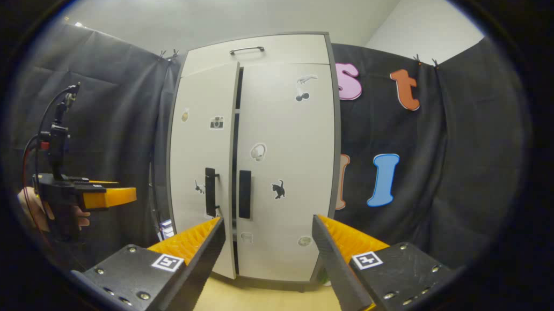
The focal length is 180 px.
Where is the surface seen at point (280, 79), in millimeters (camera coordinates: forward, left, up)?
(427, -12, 237)

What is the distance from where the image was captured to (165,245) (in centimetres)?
8.4

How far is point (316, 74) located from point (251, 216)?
480 mm

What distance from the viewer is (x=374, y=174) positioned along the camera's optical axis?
2.445 ft

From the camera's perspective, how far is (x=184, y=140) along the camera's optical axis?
0.456 meters

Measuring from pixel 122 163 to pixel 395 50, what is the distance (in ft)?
7.707

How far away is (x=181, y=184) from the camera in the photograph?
1.518ft

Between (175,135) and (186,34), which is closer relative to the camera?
(175,135)

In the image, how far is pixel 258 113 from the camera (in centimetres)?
43.6

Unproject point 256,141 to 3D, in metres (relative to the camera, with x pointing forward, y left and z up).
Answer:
(0.438, 0.052, 0.040)

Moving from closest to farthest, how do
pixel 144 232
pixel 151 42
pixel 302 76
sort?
pixel 302 76 < pixel 144 232 < pixel 151 42

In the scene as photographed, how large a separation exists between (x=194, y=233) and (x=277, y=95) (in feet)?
1.349

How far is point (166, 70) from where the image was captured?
0.792 m

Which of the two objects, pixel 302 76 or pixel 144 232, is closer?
pixel 302 76

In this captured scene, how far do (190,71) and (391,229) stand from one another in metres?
1.291

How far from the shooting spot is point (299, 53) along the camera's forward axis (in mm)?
425

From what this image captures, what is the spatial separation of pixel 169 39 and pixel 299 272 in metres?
2.813

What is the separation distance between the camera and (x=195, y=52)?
18.26 inches

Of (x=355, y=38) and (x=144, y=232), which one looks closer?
(x=144, y=232)

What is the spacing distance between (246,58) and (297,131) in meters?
0.310

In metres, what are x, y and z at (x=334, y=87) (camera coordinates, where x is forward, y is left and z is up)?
(0.411, -0.157, 0.204)

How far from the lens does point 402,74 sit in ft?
2.195

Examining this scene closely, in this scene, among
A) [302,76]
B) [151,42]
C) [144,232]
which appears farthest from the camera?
[151,42]
